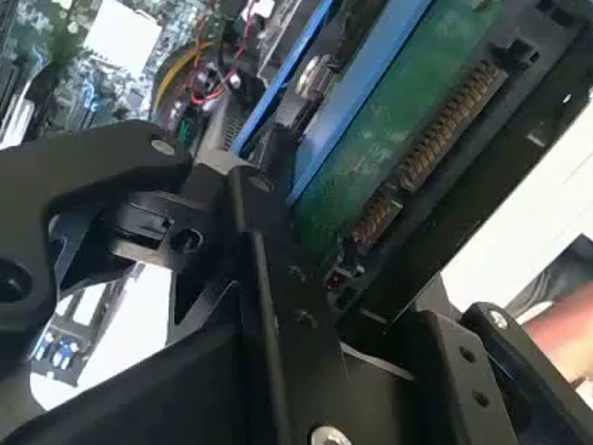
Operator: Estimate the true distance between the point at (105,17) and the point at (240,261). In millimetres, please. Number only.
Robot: 367
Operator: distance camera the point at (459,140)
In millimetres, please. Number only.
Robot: 99
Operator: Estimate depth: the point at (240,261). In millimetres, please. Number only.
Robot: 95
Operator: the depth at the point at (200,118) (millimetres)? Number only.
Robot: 439
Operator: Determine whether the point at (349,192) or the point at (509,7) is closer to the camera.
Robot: point at (509,7)
